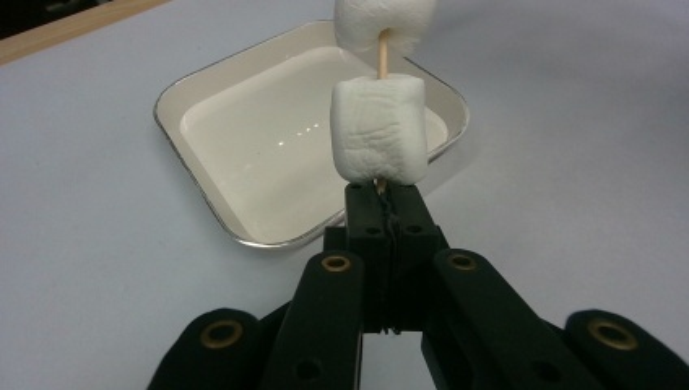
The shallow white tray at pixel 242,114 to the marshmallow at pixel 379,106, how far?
15.9 cm

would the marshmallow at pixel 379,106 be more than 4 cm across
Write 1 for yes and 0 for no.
0

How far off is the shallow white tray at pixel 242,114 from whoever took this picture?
23.4 cm

